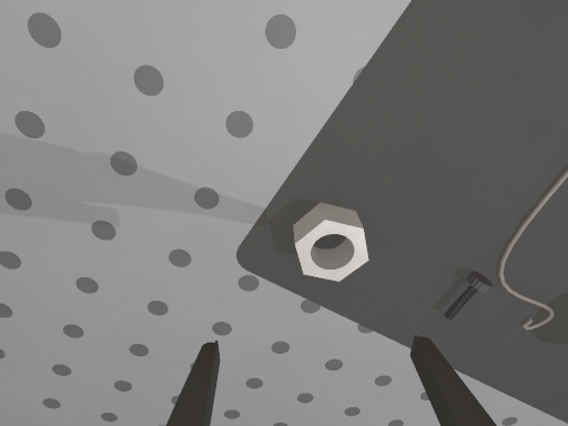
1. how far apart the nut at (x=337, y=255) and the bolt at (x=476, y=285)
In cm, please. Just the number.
9.3
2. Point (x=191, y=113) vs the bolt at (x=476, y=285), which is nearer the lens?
point (x=191, y=113)
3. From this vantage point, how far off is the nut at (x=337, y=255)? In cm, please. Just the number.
21.0
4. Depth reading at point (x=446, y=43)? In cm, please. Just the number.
16.2
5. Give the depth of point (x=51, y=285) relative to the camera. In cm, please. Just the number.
22.7
